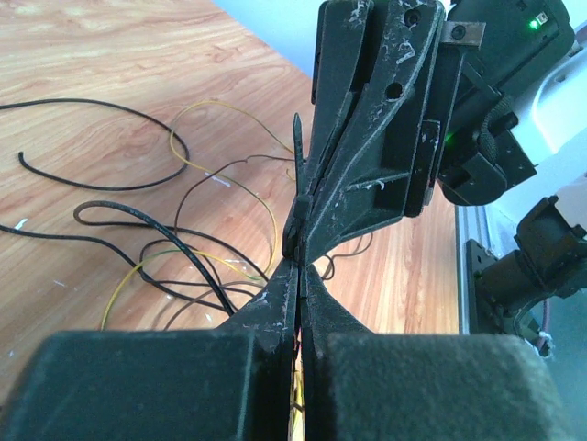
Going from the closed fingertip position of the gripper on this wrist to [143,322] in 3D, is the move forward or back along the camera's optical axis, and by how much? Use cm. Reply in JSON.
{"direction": "forward", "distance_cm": 6.8}

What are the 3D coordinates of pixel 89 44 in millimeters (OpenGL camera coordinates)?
(-214, 183, -361)

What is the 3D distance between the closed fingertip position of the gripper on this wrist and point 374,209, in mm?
58

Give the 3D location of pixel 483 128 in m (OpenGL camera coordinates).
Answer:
(0.130, 0.067, -0.249)

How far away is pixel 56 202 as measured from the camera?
236 millimetres

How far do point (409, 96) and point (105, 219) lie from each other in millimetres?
211

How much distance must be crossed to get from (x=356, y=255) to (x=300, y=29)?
486mm

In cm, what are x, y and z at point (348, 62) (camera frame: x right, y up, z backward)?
(2.3, 7.3, -16.1)

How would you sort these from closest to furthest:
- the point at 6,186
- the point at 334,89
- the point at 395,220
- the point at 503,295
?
the point at 334,89 < the point at 395,220 < the point at 6,186 < the point at 503,295

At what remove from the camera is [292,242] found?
134mm

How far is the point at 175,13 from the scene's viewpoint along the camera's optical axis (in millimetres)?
511

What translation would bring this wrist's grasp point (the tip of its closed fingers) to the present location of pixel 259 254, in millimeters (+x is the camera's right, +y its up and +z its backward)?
(-33, -7, -155)

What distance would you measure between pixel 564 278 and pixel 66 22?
587 millimetres

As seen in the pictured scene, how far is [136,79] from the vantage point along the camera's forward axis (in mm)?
365

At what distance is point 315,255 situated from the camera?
0.450 feet

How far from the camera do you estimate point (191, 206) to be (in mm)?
298

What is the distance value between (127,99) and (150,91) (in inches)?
1.33

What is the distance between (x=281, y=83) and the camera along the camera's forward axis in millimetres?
551

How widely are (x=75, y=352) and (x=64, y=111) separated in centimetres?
32.5

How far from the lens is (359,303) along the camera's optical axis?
33.0cm

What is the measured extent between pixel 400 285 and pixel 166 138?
0.278m

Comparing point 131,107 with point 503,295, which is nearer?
point 131,107

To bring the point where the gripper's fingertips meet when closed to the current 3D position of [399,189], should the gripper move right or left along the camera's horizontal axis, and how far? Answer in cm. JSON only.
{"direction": "right", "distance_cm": 5.2}

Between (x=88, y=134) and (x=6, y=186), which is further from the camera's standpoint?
(x=88, y=134)

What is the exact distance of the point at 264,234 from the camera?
0.322 metres

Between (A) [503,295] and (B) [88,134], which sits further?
(A) [503,295]

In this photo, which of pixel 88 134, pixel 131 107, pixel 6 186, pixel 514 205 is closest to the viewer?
pixel 6 186
